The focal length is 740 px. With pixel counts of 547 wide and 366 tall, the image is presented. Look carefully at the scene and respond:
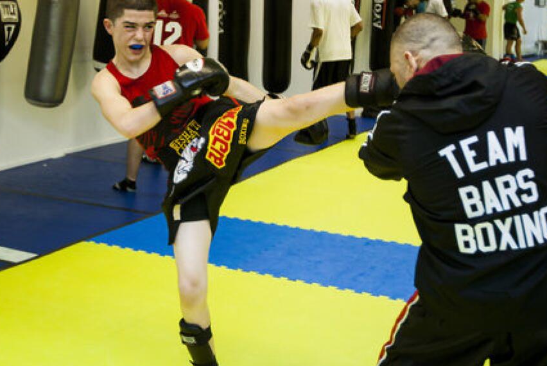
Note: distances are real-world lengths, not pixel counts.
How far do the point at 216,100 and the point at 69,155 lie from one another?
3940mm

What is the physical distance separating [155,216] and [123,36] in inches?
83.3

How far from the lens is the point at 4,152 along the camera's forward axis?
18.9 feet

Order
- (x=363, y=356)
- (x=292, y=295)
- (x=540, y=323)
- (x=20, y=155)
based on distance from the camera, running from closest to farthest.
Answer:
(x=540, y=323), (x=363, y=356), (x=292, y=295), (x=20, y=155)

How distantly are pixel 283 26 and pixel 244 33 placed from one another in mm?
385

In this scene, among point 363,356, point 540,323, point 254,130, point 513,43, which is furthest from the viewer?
point 513,43

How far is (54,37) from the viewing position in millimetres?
5387

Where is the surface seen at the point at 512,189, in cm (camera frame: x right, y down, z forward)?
(49, 1, 150)

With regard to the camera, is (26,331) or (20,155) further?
(20,155)

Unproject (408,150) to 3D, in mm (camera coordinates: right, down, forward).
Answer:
(290, -70, 1573)

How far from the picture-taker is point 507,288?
152cm

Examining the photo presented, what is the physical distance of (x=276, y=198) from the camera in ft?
16.7

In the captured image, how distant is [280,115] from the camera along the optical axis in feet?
7.17

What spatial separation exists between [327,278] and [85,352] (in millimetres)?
1239

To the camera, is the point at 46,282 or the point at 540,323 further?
the point at 46,282

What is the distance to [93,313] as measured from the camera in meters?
3.24

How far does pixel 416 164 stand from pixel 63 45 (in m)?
4.40

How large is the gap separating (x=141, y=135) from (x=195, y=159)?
0.33m

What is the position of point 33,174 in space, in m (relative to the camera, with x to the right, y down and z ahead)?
(-1.81, -0.07, 5.65)

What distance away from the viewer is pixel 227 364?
2.80 m

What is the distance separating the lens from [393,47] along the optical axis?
1.72 meters

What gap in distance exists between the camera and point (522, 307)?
4.95 ft

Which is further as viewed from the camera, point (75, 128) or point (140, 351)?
point (75, 128)
